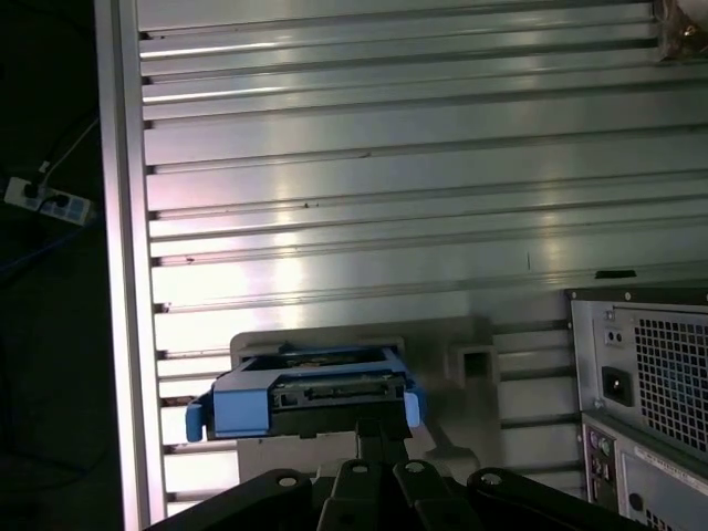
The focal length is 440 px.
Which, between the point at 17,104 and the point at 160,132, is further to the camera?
the point at 17,104

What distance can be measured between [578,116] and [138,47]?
38.9 cm

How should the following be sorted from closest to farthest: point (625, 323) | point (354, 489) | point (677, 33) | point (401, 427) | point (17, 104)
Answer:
point (354, 489)
point (401, 427)
point (625, 323)
point (677, 33)
point (17, 104)

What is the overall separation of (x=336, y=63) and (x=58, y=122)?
1191 mm

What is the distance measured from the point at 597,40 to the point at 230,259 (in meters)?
0.373

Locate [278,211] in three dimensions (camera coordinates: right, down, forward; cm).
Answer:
(-6.2, -5.0, 37.6)

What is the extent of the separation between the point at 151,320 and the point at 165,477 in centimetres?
13.3

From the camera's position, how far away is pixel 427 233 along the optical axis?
0.374m

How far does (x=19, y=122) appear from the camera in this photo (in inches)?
47.93

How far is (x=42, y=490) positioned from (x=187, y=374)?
1181mm

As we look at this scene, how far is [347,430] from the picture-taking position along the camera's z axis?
21.4 cm

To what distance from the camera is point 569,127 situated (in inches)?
14.85

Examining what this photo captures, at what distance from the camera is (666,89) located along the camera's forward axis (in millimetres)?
378

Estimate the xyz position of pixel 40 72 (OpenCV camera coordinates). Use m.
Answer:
(-0.881, -0.561, 1.229)

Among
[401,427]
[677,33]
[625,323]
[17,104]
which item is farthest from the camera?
[17,104]

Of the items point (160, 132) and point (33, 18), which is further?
point (33, 18)

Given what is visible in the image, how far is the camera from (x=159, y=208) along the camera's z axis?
37.7cm

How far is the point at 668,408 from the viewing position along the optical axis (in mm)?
272

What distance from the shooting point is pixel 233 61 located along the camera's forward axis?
382 mm

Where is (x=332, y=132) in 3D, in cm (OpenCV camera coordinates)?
(-1.6, -11.9, 37.9)

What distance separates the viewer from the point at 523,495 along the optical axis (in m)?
0.106

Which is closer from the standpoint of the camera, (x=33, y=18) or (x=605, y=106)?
(x=605, y=106)

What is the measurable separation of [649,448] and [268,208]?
1.069 feet
